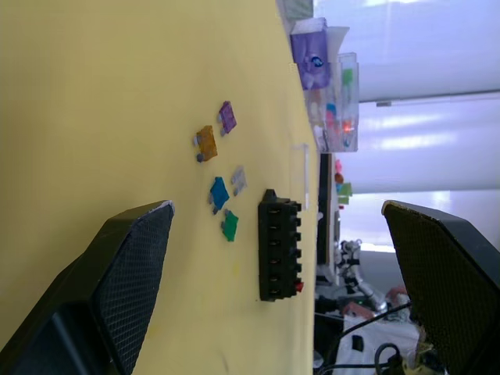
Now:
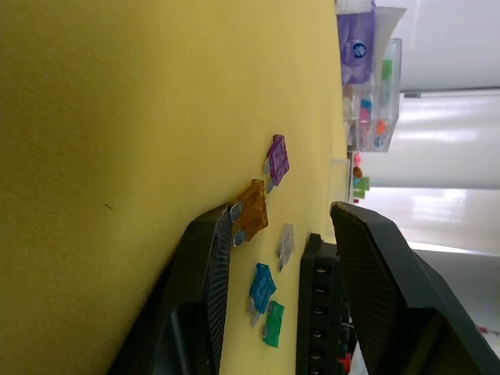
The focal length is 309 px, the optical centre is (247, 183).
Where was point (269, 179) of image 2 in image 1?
[221, 127]
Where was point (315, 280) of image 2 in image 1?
[269, 221]
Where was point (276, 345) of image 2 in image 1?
[232, 240]
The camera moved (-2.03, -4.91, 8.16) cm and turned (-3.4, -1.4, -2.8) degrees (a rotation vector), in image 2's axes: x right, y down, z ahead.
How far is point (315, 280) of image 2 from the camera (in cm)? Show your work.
Match in image 1: (269, 221)
Lens distortion: small
Corrected for the turn = (269, 221) rotated by (3.4, 1.4, 2.8) degrees = (275, 204)
Disparity in y = 204 - 280 = -76 px
Pixels from centre = 204 - 183 = 21 px
Depth = (focal length × move down - pixels from centre × move ahead) / disparity = (309 × (-4.91) - 21 × 8.16) / (-76) = (-1517.19 - 171.36) / (-76) = -1688.55 / (-76) = 22.2 cm
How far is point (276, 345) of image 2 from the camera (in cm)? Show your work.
Match in image 1: (232, 240)
Lens distortion: small
Corrected for the turn = (232, 240) rotated by (3.4, 1.4, 2.8) degrees = (237, 221)
Disparity in y = 221 - 345 = -124 px
Pixels from centre = 221 - 183 = 38 px
Depth = (focal length × move down - pixels from centre × move ahead) / disparity = (309 × (-4.91) - 38 × 8.16) / (-124) = (-1517.19 - 310.08) / (-124) = -1827.27 / (-124) = 14.7 cm
